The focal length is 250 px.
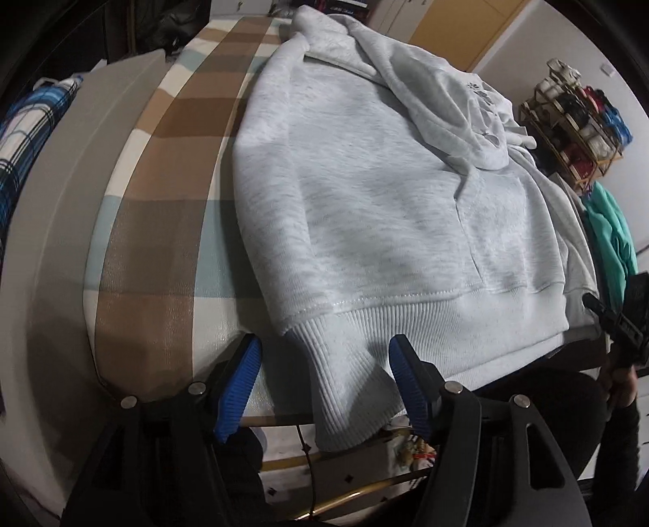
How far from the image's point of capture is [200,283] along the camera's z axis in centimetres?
10.8

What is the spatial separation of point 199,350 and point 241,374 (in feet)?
0.099

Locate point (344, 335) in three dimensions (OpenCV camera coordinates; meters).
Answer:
(0.008, 0.024, 0.099)

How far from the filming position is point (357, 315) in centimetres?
11.2

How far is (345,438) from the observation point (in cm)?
8.8

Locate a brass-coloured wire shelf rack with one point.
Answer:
(575, 118)

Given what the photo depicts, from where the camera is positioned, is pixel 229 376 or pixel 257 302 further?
pixel 257 302

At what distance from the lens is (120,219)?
0.099 m

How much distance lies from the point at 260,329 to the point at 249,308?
11 millimetres

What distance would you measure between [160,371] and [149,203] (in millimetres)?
88

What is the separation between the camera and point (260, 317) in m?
0.113

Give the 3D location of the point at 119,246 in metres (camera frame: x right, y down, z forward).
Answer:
(-0.108, -0.016, 0.096)

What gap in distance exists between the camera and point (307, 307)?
0.309 feet

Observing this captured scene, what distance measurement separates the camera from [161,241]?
105mm

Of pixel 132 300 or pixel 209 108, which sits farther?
pixel 209 108

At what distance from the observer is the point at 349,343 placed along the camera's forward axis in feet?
0.328

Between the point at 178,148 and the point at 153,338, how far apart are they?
0.113 m
